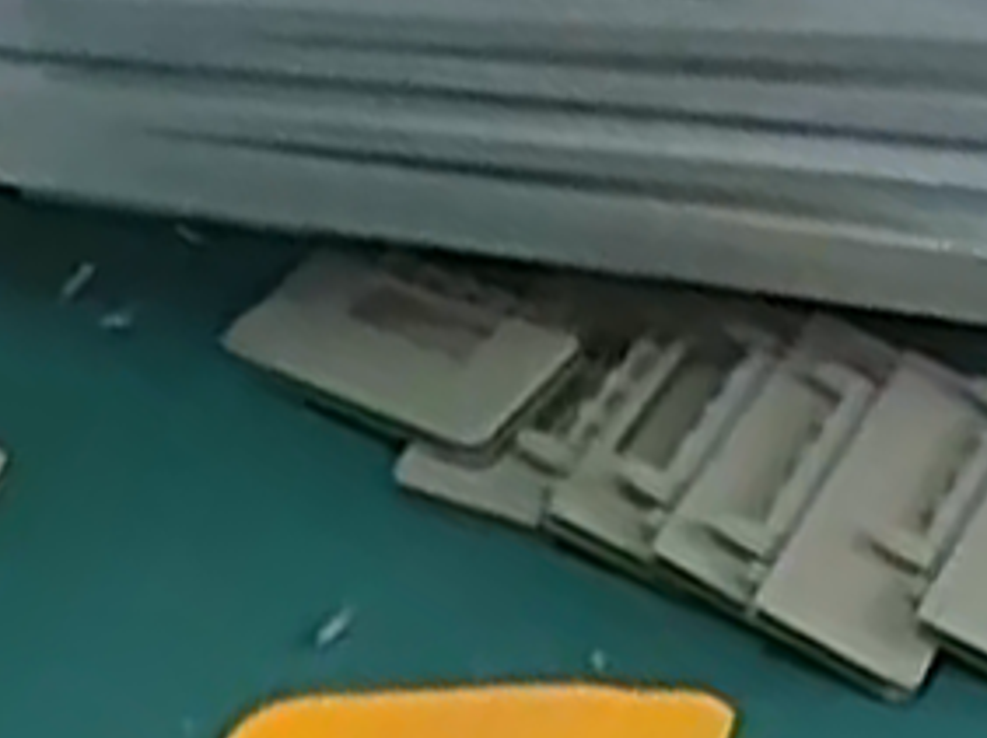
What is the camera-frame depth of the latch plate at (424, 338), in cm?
65.3
